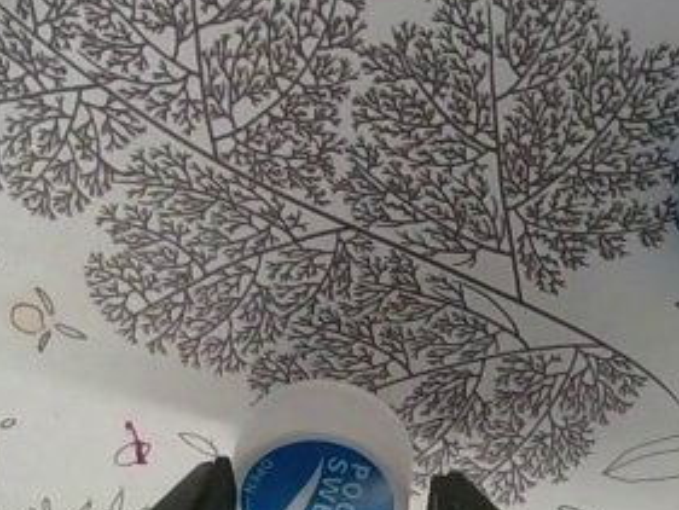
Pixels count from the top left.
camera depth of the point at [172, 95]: 143 mm
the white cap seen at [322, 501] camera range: 137 mm
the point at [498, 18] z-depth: 137 mm
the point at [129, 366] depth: 158 mm
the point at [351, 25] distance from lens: 138 mm
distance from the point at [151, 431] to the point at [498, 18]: 87 mm
